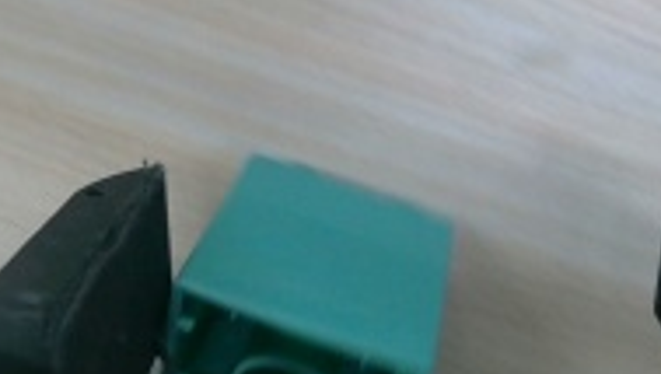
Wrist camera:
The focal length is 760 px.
> Need the closer of the point at (564, 71) and the green block near (316, 305) to the camera.
a. the green block near (316, 305)
b. the point at (564, 71)
a. the green block near (316, 305)
> What depth does the camera see the point at (575, 15) at?
a. 71 mm
b. 38 mm
c. 21 mm
d. 130 mm
d. 130 mm
> The point at (512, 71) vs the point at (232, 291), which is nearer the lens?
a. the point at (232, 291)
b. the point at (512, 71)
a. the point at (232, 291)
